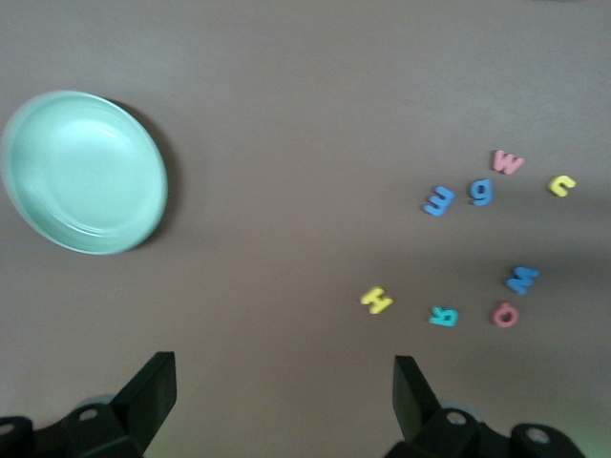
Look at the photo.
The estimated depth of point (19, 64) from the camera is 17.3 in.
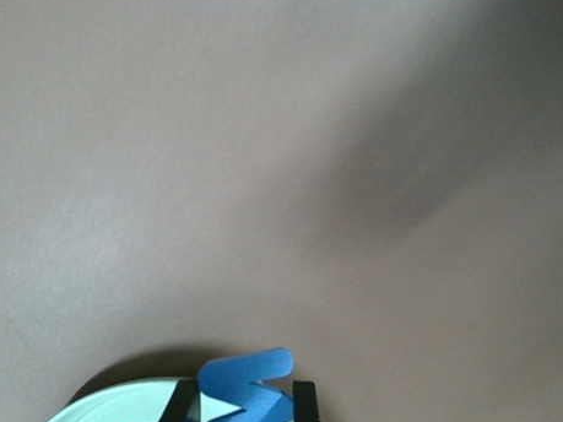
The estimated depth of point (517, 402) from the camera is 11.5 in.
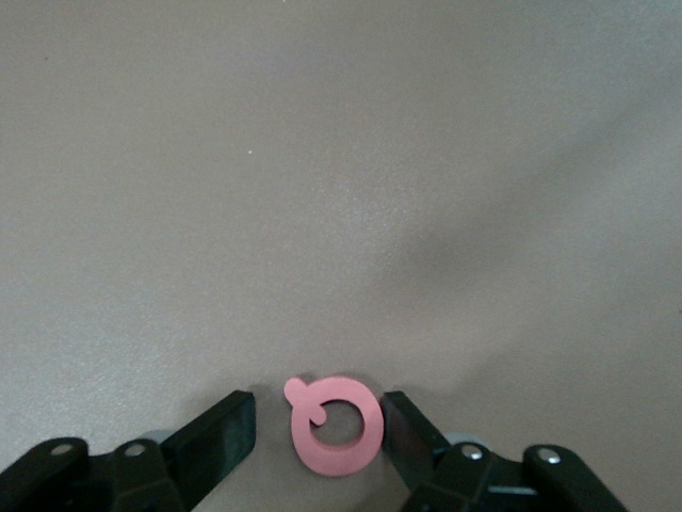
The estimated depth of point (519, 379) from the camera is 6.0 in.
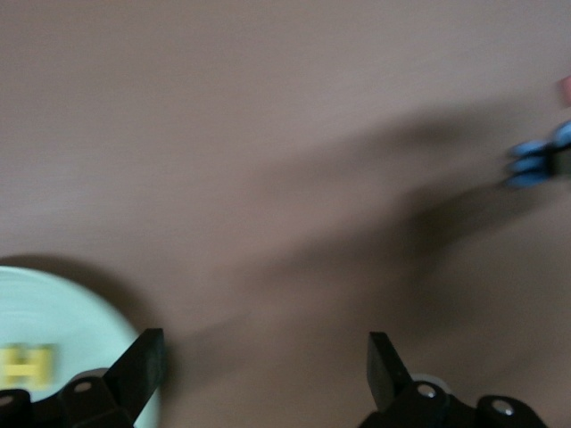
The estimated depth of point (252, 241) from the camera is 10.8 in.
